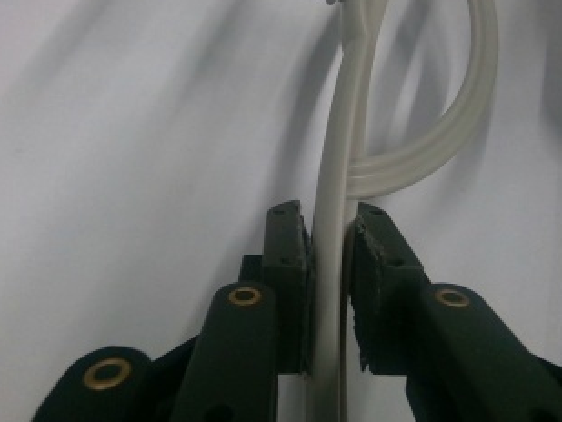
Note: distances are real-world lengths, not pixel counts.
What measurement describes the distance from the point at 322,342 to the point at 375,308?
1.3 centimetres

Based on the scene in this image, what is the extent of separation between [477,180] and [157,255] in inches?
4.35

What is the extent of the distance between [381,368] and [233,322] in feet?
0.105

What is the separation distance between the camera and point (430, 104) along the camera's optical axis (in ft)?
0.483

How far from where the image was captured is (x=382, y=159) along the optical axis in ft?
0.311

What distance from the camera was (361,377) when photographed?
4.09 inches

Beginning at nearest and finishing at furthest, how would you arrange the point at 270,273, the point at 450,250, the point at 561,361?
1. the point at 270,273
2. the point at 561,361
3. the point at 450,250

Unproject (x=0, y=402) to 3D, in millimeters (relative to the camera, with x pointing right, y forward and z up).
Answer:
(-77, 110, -53)

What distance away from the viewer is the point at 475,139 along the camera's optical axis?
0.142 metres

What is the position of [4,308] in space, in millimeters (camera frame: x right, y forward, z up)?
(-83, 120, -29)

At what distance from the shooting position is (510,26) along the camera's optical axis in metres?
0.162

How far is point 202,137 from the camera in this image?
0.467 ft

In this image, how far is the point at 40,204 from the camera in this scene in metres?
0.133

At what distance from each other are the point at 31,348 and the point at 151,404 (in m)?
0.081

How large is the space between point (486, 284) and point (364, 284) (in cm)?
6.4

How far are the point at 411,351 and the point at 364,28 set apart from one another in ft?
0.252

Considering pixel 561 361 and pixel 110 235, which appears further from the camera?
pixel 110 235

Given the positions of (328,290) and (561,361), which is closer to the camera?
(328,290)

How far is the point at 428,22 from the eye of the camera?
163mm

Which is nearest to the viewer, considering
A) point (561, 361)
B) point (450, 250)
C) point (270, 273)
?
point (270, 273)

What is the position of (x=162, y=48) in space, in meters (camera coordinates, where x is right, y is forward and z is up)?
(-0.047, 0.158, 0.065)

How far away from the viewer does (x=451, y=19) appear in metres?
0.164
